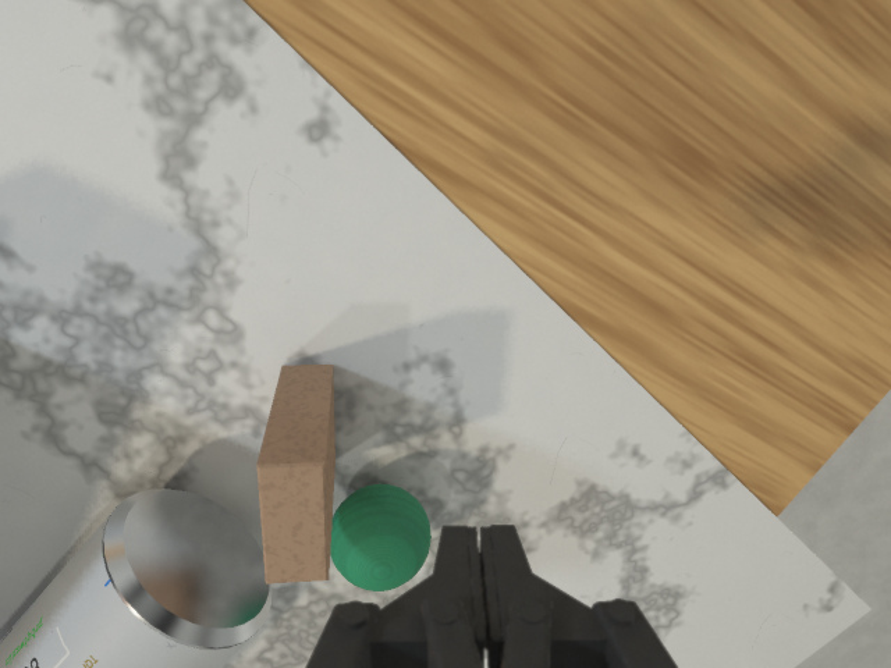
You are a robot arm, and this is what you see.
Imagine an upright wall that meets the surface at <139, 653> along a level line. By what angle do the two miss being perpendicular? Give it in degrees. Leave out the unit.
6

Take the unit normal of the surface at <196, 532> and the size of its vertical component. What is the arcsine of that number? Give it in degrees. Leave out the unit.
0

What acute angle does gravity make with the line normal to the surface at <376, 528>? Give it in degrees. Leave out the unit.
49

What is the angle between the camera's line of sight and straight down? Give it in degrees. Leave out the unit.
23

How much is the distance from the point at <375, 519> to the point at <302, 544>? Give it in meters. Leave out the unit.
0.05

